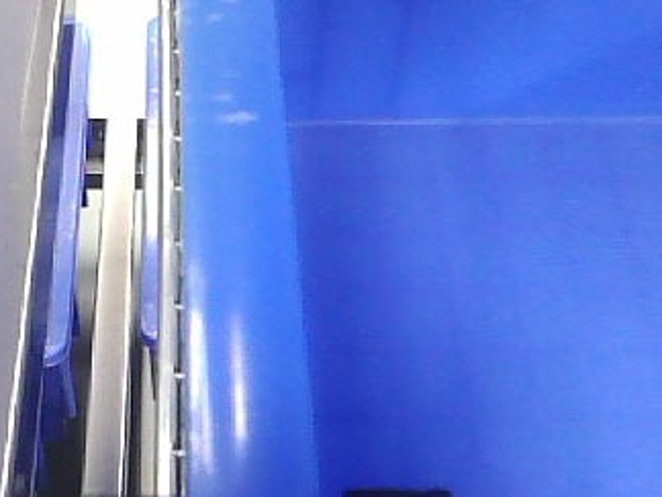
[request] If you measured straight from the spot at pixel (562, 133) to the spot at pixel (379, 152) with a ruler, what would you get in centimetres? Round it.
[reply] 6 centimetres
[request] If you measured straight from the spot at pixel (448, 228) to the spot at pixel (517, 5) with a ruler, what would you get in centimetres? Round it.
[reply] 7 centimetres
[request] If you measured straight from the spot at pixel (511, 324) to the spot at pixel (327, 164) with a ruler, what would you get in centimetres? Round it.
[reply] 8 centimetres
